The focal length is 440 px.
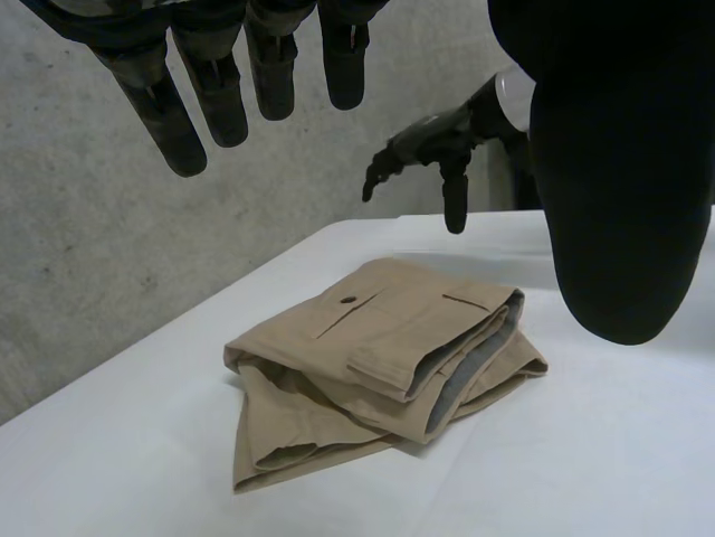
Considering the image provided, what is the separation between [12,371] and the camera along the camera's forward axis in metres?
0.552

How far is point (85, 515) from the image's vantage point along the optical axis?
1.178 feet

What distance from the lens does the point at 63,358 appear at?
23.39 inches

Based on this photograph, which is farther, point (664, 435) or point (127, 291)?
point (127, 291)

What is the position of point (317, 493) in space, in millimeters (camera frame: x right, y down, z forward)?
(-30, 161, 316)

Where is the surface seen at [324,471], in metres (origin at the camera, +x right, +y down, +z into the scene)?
(-0.026, 0.152, 0.334)

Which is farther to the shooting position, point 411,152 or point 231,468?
point 411,152

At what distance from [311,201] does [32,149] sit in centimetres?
50.1

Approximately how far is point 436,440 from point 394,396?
54 millimetres

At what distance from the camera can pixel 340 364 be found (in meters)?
0.352

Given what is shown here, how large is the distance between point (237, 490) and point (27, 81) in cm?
56.5

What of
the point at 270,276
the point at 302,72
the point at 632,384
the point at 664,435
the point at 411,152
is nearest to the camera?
the point at 664,435

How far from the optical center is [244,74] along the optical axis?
2.599 ft

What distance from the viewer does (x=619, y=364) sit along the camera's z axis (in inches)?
14.06

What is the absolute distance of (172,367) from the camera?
21.90 inches

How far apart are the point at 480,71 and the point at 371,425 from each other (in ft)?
5.026

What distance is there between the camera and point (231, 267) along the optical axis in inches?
31.41

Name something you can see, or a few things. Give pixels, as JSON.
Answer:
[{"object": "folded trousers", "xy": [380, 363]}]
